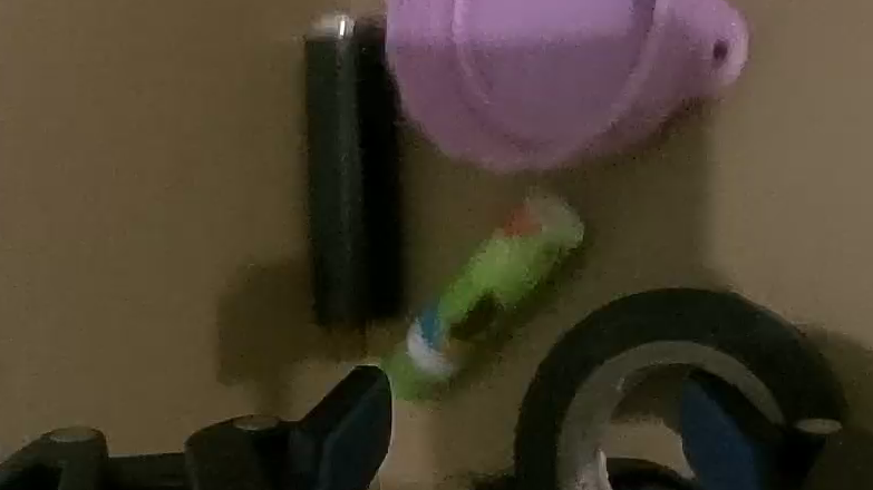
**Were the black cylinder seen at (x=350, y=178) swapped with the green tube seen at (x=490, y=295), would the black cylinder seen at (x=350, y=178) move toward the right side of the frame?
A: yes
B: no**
A: yes

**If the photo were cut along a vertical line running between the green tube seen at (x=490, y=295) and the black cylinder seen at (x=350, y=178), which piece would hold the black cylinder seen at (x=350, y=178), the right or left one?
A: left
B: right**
A: left

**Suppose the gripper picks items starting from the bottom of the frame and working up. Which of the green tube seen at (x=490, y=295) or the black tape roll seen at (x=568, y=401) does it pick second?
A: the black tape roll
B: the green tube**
B: the green tube

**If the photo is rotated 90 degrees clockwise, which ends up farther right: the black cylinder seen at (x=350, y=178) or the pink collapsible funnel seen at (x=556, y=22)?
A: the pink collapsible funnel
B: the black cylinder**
A: the pink collapsible funnel

